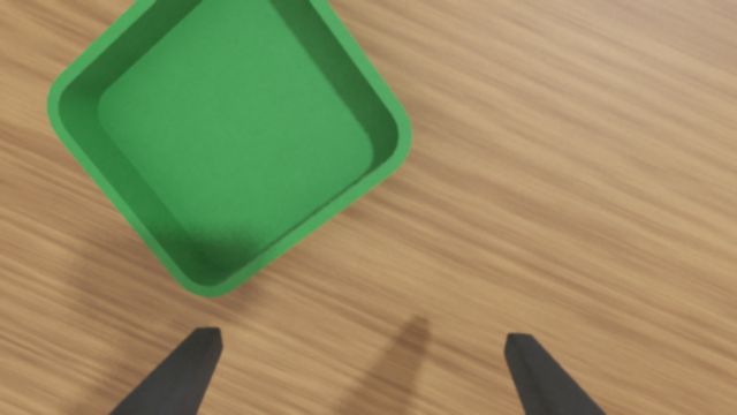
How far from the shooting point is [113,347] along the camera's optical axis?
0.564ft

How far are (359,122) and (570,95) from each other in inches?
2.74

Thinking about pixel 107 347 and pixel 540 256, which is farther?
pixel 107 347

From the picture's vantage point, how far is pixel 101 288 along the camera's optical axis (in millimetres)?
167

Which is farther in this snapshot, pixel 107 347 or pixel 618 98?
pixel 107 347

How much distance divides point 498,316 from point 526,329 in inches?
0.45

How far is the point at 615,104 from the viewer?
0.450ft

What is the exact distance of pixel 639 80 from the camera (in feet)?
0.443

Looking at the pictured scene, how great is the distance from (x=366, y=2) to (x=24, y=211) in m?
0.152

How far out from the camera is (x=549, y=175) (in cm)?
14.3

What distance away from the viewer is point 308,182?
148mm

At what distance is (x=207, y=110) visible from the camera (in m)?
0.147

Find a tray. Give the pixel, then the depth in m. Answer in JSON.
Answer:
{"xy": [228, 129], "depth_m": 0.147}

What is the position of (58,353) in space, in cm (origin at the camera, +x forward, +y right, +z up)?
(17.5, -12.9, -6.0)

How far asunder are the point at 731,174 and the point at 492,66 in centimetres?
8.6

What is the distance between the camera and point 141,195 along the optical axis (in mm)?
147

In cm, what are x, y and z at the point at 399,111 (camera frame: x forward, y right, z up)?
(12.4, 0.9, 2.8)
